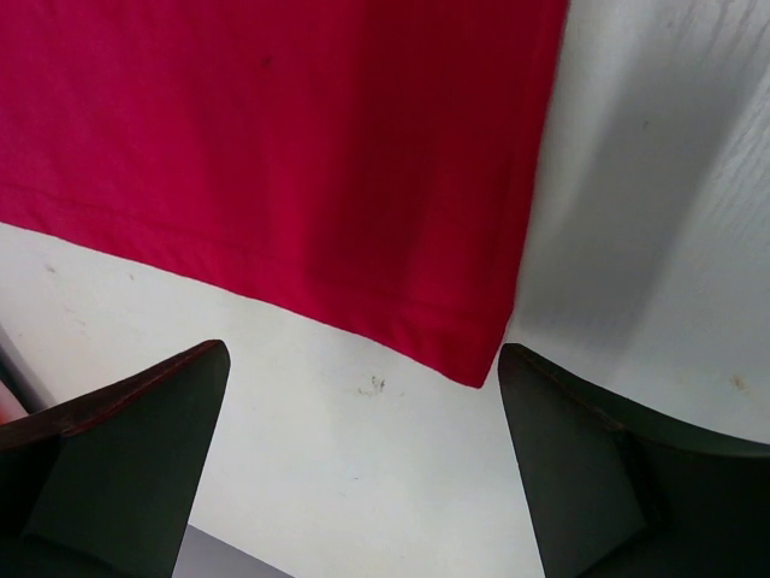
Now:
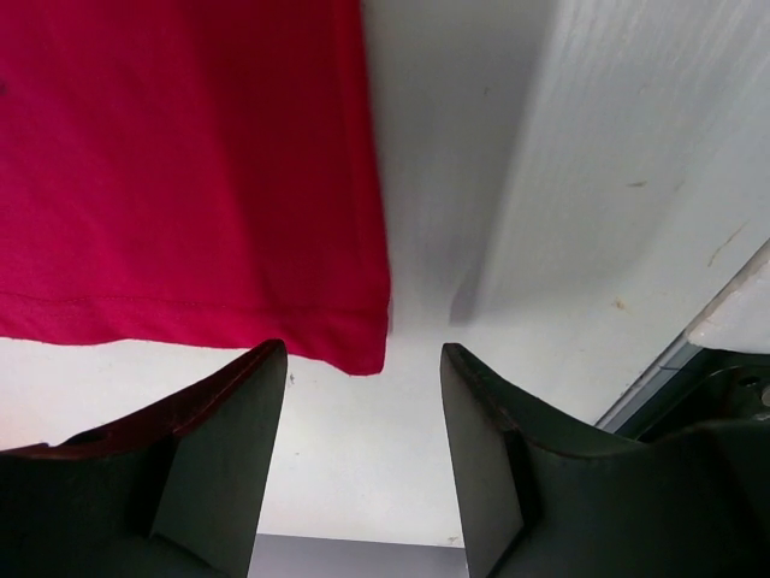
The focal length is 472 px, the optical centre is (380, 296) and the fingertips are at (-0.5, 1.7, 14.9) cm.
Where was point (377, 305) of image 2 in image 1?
[497, 315]
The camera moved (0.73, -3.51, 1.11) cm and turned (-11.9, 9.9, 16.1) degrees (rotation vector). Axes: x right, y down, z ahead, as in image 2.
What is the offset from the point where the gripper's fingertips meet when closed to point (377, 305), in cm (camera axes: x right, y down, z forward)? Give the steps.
Same point in image 1: (497, 315)
Lens distortion: small
With the camera's turn undone = (497, 315) rotated by (11.9, -9.9, -16.1) degrees = (402, 196)
Parallax in y = 196 − 305 = -109 px
Pixels from centre = 196 − 296 = -100 px
Depth = (focal length × move down − pixels from centre × move ahead) / parallax = (472 × (-3.51) − (-100) × 1.11) / (-109) = (-1656.72 − (-111)) / (-109) = -1545.72 / (-109) = 14.2 cm
Right of the camera = (x − centre x) × depth / focal length = (377 − 380) × 14.2 / 472 = -0.1 cm
Down from the camera = (y − centre y) × depth / focal length = (305 − 296) × 14.2 / 472 = 0.3 cm
From the fingertips = (right, down, depth) − fingertips = (-0.1, 0.3, 14.2) − (-0.5, 1.7, 14.9) = (0.4, -1.4, -0.7) cm
Would closing now pinch that exact spot? maybe
